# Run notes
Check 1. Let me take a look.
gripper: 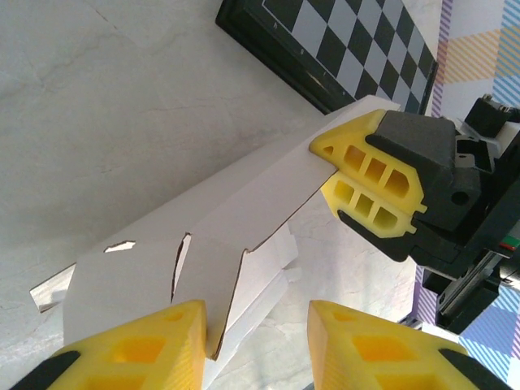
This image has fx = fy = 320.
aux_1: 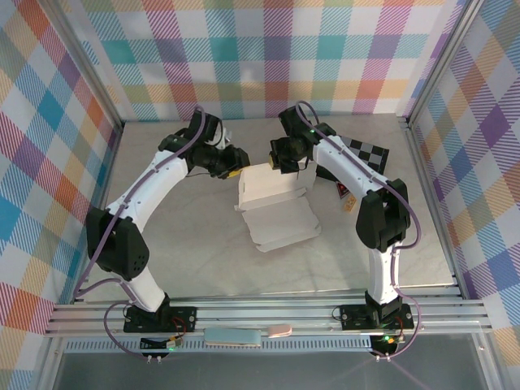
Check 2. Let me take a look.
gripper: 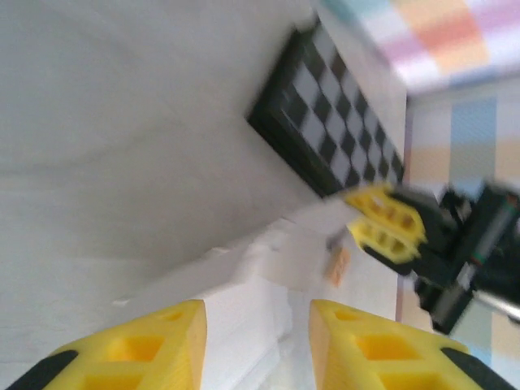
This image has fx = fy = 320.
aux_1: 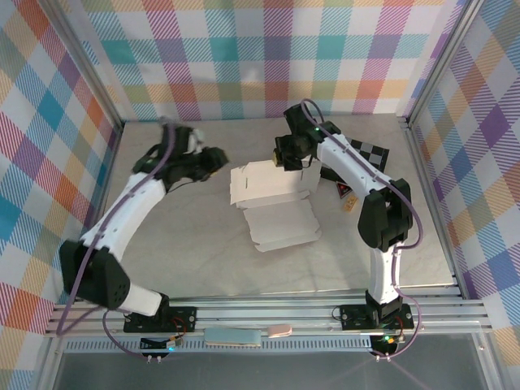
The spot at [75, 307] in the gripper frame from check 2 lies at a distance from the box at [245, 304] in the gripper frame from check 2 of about 192 millimetres.
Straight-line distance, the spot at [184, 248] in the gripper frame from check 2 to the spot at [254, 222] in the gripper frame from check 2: 104 millimetres.
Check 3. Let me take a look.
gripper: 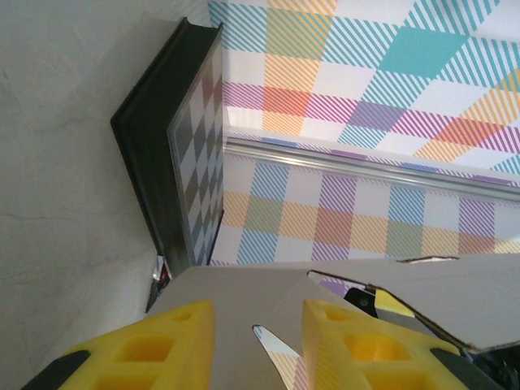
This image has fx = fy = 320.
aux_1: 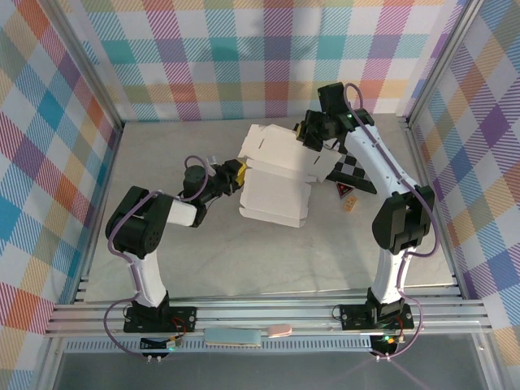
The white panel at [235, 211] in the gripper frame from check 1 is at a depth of 117 millimetres.
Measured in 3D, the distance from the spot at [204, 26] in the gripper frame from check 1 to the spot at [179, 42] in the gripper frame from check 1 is 31 millimetres.
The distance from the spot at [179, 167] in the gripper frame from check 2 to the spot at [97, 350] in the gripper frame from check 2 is 275 millimetres.
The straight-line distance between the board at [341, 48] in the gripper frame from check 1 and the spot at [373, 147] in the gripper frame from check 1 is 259 millimetres.
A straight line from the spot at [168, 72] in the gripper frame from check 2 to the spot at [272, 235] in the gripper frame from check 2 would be 232 millimetres long.
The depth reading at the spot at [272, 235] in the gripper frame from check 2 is 167 millimetres.
